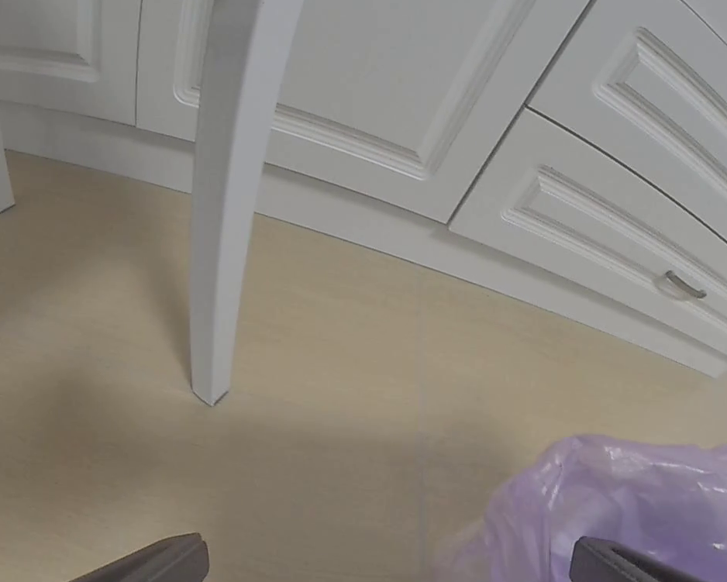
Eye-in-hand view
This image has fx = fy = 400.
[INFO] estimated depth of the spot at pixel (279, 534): 29.1 cm.
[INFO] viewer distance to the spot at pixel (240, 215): 21.1 cm.
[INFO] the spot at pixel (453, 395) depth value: 44.8 cm.
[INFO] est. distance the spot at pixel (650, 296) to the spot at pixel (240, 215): 63.7 cm.
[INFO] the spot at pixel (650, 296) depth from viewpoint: 56.2 cm.
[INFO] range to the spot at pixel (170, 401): 33.6 cm.
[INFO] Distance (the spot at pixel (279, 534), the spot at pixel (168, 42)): 48.4 cm.
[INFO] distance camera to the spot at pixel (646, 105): 36.4 cm.
